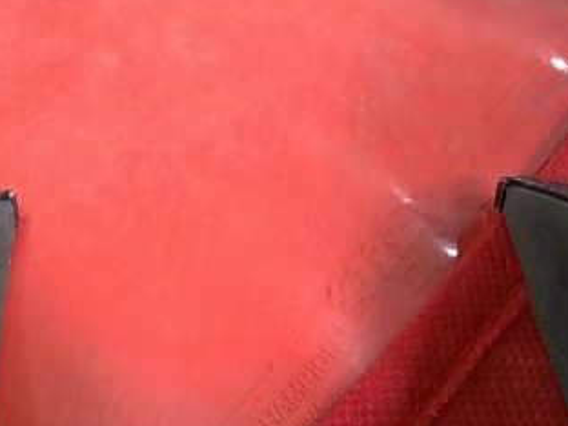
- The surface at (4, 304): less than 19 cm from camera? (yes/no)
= Yes
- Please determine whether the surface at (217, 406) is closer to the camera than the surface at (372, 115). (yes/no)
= Yes
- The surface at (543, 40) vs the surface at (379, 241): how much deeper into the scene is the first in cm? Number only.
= 2.5
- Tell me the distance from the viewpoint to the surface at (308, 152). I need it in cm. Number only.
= 12.2
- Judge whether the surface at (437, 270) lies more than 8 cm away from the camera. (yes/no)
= Yes
